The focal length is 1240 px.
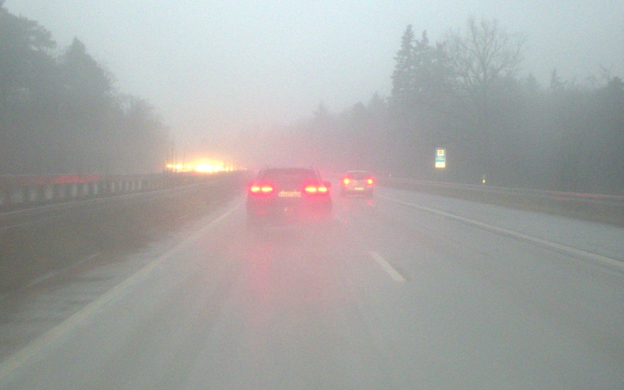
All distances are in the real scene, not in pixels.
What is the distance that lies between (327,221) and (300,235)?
2.14ft

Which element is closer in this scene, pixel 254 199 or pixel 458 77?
pixel 254 199

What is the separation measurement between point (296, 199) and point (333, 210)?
0.80m

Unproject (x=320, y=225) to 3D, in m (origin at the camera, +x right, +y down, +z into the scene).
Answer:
(0.17, 0.62, 25.76)

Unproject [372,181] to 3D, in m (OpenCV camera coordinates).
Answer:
(3.16, -0.72, 64.56)

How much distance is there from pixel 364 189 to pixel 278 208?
39.1 meters

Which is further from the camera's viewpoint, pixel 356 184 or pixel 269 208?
pixel 356 184

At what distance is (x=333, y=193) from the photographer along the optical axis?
25698 mm

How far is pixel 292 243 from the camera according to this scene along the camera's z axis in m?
25.7

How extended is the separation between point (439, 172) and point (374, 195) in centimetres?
1590

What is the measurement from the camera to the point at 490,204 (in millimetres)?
79303

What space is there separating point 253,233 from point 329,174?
6.48 feet

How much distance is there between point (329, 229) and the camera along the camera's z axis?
2574 cm

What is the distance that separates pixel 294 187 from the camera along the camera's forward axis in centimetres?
2567

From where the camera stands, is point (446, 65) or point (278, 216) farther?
point (446, 65)

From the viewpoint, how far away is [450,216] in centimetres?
7958

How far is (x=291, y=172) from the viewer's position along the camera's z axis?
25.7 m

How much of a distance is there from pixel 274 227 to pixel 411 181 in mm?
54575

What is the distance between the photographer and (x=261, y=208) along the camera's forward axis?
25.7m

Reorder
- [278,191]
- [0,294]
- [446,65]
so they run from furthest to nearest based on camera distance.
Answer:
[446,65], [278,191], [0,294]

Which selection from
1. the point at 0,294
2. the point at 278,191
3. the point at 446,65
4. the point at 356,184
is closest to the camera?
the point at 0,294

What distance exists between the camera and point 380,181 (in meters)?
64.7

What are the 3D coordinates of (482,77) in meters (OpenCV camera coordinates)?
(10.84, -7.40, 78.94)
